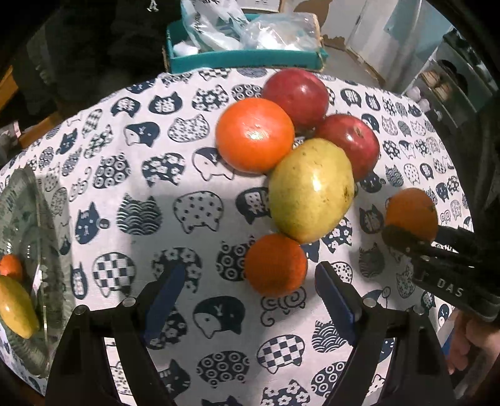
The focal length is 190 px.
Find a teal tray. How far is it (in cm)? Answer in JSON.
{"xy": [247, 60], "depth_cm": 28.6}
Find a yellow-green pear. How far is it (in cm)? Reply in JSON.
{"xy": [310, 191], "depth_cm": 11.2}
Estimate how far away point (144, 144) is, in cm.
15.9
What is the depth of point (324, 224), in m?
0.119
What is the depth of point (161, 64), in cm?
41.5
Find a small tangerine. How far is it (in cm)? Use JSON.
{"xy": [275, 263], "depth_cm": 11.4}
